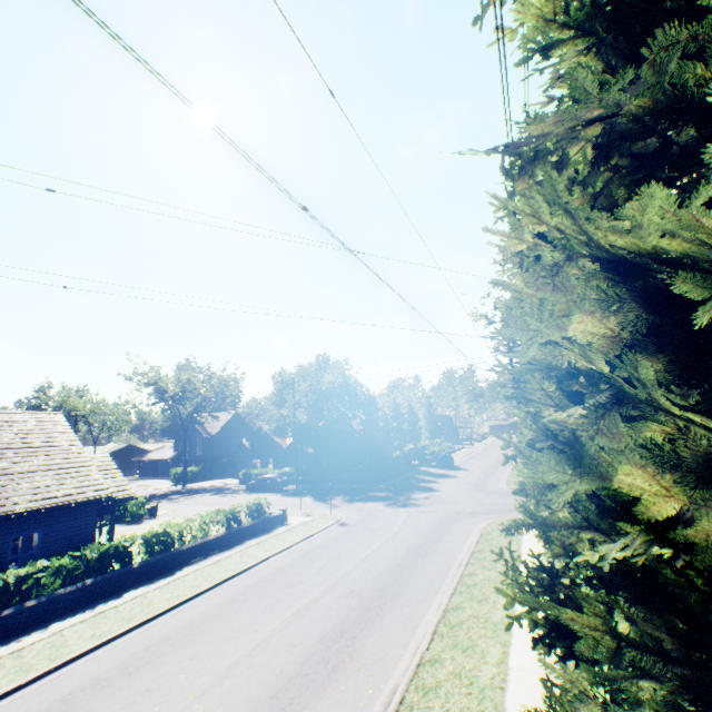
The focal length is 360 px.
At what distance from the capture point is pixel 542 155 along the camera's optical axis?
2.58 meters

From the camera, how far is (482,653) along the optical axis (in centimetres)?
857

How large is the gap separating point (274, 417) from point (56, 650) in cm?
3230

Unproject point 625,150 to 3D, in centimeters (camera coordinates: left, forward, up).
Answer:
(-161, 213, 123)

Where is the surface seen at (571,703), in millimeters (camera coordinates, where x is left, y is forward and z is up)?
(-983, 1626, -1588)

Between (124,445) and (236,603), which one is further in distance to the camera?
(124,445)

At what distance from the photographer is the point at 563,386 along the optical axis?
2.27 meters

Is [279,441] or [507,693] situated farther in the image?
[279,441]

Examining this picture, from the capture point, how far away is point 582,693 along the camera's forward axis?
1715 millimetres

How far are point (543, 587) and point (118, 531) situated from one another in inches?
1115

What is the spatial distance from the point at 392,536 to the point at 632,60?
2022cm

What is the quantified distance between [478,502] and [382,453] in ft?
53.8

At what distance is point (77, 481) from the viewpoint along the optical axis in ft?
54.4

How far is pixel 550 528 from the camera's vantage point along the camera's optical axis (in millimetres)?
2018

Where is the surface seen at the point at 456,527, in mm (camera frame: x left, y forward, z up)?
(-5528, 19547, -9437)

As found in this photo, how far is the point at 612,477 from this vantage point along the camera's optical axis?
1353 millimetres

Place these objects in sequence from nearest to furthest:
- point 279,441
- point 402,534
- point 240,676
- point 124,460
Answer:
point 240,676 < point 402,534 < point 279,441 < point 124,460

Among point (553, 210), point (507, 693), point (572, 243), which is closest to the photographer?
point (572, 243)

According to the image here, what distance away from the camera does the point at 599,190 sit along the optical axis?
235 centimetres

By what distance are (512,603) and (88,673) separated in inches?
423

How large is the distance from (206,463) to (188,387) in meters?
14.7

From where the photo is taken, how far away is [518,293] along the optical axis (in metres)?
2.28

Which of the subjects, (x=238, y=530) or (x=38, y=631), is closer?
(x=38, y=631)
